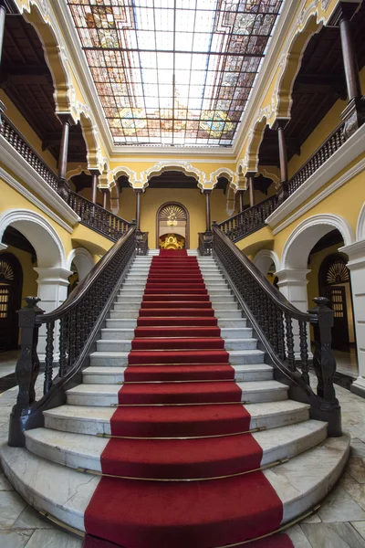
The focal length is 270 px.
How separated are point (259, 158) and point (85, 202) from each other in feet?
26.1

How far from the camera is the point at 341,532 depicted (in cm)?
155

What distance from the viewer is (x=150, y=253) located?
9945 millimetres

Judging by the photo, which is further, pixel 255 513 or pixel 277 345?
pixel 277 345

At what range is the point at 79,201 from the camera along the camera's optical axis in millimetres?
7953

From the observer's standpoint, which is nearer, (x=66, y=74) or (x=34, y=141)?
(x=66, y=74)

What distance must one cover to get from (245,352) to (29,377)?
2.41 metres

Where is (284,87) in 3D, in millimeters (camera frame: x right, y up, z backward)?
(2769, 5078, -7359)

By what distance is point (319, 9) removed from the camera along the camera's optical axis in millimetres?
5465

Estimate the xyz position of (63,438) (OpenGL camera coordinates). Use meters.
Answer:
(-0.94, -1.31, -2.14)

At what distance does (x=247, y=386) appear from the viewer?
276 cm

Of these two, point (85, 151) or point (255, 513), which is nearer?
point (255, 513)

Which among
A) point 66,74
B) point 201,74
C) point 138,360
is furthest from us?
point 201,74

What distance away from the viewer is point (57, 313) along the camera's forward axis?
8.61 ft

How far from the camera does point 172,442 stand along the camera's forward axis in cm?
211

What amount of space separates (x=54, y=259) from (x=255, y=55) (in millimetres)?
8046

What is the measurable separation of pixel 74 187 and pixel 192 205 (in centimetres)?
603

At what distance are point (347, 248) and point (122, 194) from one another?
12115 mm

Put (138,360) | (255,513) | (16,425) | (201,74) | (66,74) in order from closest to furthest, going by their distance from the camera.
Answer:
1. (255,513)
2. (16,425)
3. (138,360)
4. (66,74)
5. (201,74)

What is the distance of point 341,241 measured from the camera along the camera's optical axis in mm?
8953

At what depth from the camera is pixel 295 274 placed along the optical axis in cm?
700

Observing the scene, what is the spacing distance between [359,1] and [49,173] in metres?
6.92

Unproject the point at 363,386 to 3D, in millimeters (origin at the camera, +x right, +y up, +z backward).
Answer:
(2644, -1645, -3947)
